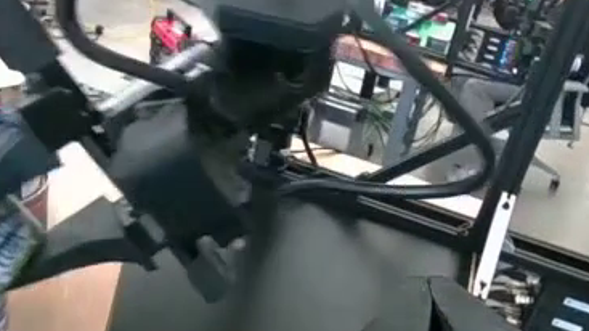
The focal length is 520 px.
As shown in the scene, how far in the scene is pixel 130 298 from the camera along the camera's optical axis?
578 millimetres

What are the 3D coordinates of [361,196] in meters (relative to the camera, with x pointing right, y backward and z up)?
(0.108, -0.813, -0.049)

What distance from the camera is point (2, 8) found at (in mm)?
234

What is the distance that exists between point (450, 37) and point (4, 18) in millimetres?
1920

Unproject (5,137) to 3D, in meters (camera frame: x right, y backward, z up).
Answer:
(-0.128, -0.260, 0.012)

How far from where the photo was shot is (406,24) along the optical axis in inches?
77.43

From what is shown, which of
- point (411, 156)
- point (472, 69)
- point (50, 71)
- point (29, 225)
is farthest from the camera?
point (472, 69)

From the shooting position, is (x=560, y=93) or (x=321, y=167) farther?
(x=321, y=167)

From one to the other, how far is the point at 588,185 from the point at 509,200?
8.784 feet

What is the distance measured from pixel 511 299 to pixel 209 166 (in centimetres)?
69.1

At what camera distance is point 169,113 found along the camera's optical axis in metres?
0.26

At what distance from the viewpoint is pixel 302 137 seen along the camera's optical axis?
0.86 m

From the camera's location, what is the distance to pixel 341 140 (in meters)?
2.83

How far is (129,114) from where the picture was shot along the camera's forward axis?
0.868 feet

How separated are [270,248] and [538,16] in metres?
1.44

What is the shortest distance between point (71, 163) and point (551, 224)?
241.6 cm

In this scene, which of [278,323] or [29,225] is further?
[278,323]

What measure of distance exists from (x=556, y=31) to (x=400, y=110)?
1360 millimetres

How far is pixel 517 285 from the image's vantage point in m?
0.76

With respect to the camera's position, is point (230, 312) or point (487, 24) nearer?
point (230, 312)

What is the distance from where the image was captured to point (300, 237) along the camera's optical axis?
2.379ft

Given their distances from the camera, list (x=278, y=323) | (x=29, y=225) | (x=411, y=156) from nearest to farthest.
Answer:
1. (x=29, y=225)
2. (x=278, y=323)
3. (x=411, y=156)

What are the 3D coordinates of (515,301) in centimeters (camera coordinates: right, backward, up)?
(35.4, -77.4, -21.7)
